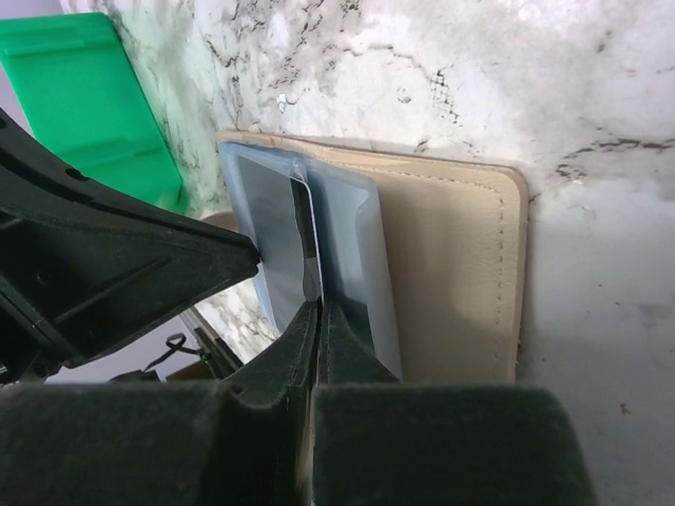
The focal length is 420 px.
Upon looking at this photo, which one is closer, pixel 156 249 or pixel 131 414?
pixel 131 414

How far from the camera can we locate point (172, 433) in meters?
0.031

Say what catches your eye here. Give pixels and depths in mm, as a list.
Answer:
- green bin (79, 105): 288 mm
- credit card (309, 237): 141 mm

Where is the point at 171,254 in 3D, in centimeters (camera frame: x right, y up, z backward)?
(-6.9, 0.0, -16.9)

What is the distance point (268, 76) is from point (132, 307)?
110 mm

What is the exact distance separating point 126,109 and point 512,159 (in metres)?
0.312

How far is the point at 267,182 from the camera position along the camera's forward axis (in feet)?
0.519

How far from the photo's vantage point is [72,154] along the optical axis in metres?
0.274

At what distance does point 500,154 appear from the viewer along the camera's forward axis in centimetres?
7.7

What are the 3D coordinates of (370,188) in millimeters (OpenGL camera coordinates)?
(8, 17, -105)

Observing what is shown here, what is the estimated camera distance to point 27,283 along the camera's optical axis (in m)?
0.152

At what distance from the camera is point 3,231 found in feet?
0.476

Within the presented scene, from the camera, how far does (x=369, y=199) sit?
106mm

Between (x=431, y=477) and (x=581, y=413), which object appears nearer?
(x=431, y=477)

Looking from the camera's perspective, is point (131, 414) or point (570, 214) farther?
point (570, 214)

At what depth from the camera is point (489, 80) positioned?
2.86 inches

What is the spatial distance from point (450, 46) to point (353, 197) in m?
0.046

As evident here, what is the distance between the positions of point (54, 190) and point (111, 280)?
41 mm
